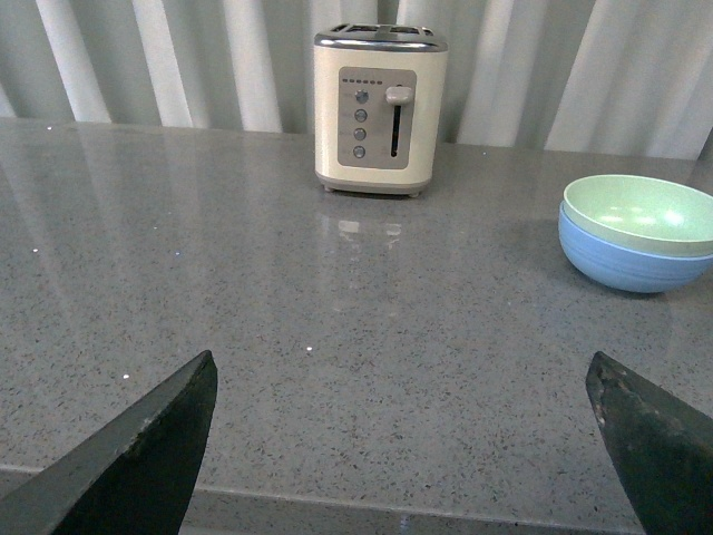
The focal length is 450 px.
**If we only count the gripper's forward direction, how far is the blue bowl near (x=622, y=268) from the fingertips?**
9.8 in.

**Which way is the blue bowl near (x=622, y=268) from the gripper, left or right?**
Right.

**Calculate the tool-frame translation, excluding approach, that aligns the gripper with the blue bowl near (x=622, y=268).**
Right: 8.5 in and down: 4.4 in.

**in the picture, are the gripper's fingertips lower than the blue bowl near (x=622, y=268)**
Yes.

